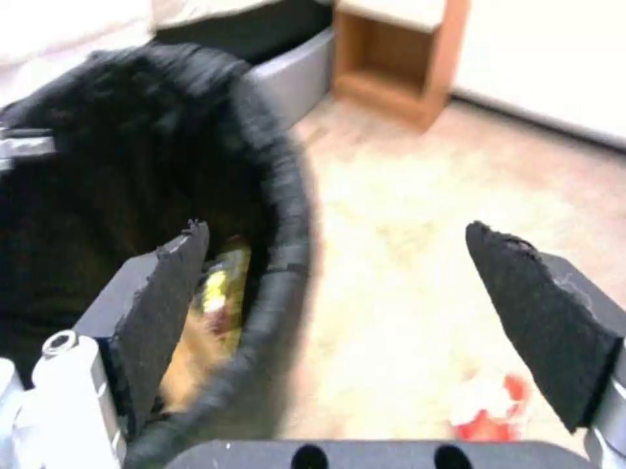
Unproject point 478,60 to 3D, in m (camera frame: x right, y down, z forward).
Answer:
(0.648, -0.515, 1.243)

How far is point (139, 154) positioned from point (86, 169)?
0.049 m

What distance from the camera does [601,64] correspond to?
104.3 centimetres

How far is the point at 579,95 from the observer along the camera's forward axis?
1.102m

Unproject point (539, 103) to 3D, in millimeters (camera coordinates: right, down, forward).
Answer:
(842, -369, 1175)

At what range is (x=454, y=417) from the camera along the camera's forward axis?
0.526 meters

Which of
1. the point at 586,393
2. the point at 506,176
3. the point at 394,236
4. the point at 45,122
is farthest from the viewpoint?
the point at 506,176

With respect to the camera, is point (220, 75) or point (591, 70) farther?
point (591, 70)

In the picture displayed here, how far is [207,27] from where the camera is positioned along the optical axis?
813mm

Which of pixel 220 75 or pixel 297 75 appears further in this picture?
pixel 297 75

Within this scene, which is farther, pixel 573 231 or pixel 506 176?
pixel 506 176

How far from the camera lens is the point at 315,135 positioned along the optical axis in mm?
1117

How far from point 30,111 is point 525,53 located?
1.406 metres

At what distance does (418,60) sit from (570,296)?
4.661 ft

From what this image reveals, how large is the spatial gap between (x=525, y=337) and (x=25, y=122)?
0.351m

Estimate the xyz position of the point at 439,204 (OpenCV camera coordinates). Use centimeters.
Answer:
(35.7, -6.5, 89.7)

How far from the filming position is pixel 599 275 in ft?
2.445

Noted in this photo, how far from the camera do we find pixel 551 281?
0.276 feet

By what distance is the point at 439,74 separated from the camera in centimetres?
113.1

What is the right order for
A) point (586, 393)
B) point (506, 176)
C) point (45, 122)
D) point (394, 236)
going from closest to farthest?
point (586, 393) → point (45, 122) → point (394, 236) → point (506, 176)

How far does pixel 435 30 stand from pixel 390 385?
861 mm

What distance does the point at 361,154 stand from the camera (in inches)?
41.27

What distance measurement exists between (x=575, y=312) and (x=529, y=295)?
0.015 meters
